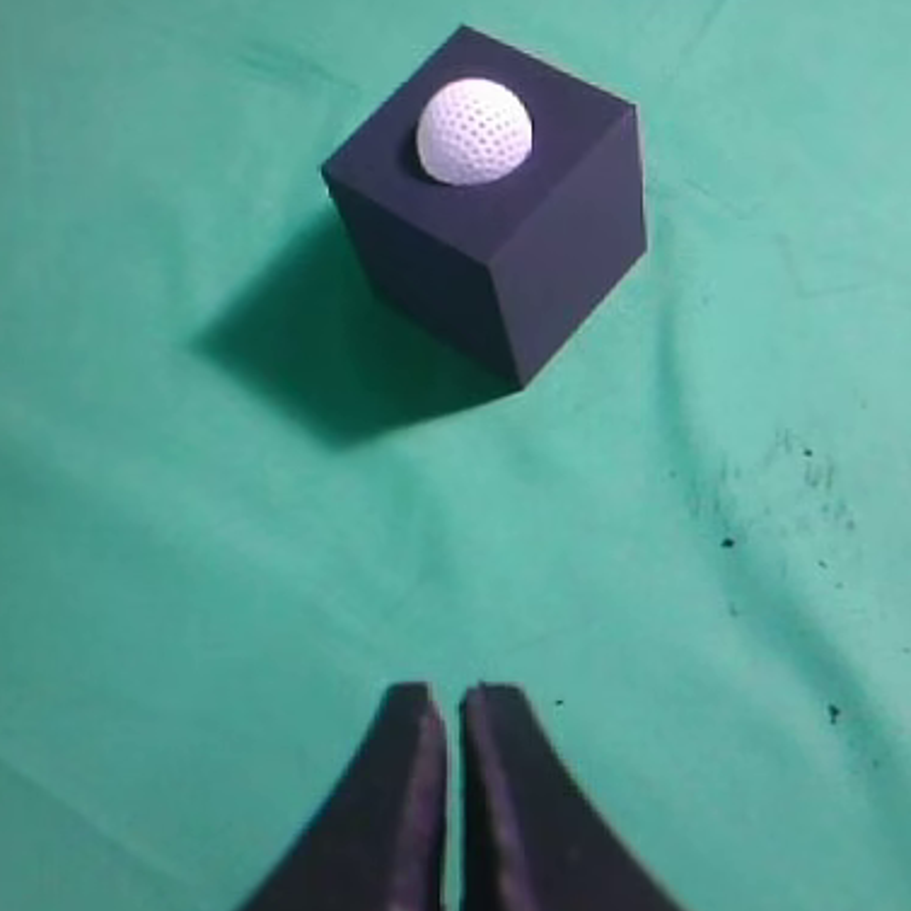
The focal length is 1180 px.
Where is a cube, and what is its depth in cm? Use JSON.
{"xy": [508, 240], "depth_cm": 38.2}
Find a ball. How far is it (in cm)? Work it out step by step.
Position in the image: (472, 131)
Opposite edges: (416, 131), (532, 131)
Size in pixels = 532 - 416 = 116 px
Real size ~ 3.9 cm
Depth = focal length * real size / size in pixels = 1180 * 3.9 / 116 = 39.7 cm
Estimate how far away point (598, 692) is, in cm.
39.4
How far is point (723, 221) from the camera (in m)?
0.485
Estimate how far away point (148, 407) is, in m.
0.486
